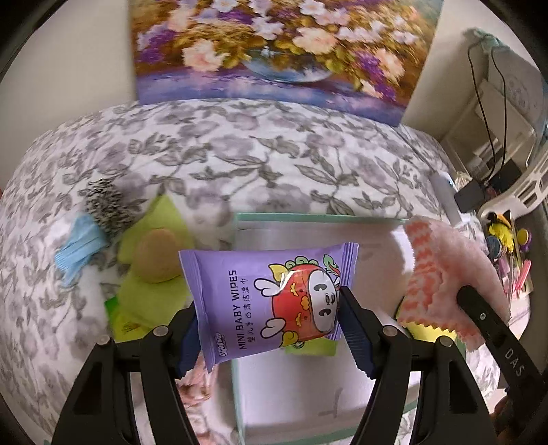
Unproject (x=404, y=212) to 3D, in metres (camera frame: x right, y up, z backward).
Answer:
(0.204, 0.035, -0.281)

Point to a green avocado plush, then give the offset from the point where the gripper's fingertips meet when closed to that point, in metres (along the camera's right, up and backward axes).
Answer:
[154, 260], offset (-0.108, 0.012, -0.039)

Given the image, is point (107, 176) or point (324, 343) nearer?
point (324, 343)

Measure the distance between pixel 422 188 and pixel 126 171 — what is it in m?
0.50

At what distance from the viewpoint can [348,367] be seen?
17.8 centimetres

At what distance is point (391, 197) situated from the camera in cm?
28.9

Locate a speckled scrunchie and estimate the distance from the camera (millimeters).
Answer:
(106, 205), 179 millimeters

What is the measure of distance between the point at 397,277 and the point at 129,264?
310 mm

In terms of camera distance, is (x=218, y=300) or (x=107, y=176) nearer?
(x=218, y=300)

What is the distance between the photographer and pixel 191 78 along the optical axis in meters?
0.30

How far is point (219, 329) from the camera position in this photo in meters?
0.09

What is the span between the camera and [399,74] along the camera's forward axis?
11.16 inches

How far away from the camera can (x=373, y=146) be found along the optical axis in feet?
1.10

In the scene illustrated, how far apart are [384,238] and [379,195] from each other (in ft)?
0.24

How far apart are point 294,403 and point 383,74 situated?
55.3cm

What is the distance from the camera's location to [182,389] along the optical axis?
0.13 m

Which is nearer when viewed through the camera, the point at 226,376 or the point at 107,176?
the point at 226,376

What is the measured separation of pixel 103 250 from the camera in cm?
19.7

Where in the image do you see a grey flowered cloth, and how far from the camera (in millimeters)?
(239, 151), 277 millimeters

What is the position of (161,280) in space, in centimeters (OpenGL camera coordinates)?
(-10.5, -4.3, -17.5)

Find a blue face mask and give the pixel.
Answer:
[81,248]
